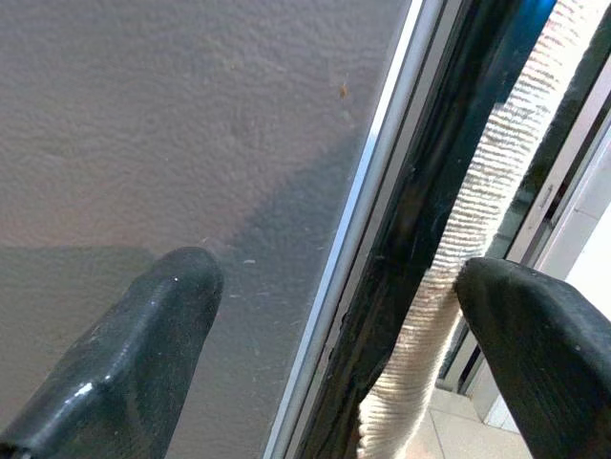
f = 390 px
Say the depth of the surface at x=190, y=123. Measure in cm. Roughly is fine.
10 cm
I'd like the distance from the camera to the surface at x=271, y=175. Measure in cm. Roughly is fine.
11 cm
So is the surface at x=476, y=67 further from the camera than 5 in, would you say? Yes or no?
no
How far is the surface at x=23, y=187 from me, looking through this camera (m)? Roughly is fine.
0.11 m
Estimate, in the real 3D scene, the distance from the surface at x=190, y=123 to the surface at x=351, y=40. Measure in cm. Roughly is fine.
5 cm
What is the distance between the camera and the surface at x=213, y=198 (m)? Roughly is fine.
0.11 m
